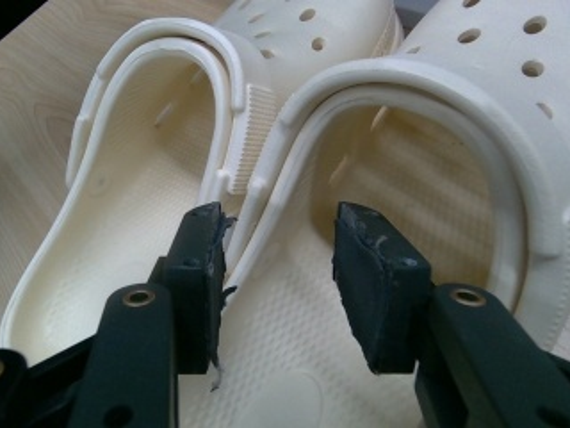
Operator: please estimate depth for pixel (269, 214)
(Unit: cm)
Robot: 12.7 centimetres.
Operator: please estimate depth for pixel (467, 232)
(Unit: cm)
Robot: 18.0 centimetres.
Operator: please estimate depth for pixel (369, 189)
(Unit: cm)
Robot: 20.0 centimetres.
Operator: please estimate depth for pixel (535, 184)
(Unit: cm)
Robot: 8.4 centimetres.
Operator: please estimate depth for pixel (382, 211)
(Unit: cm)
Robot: 19.4 centimetres.
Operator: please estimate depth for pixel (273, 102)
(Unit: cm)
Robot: 13.9 centimetres.
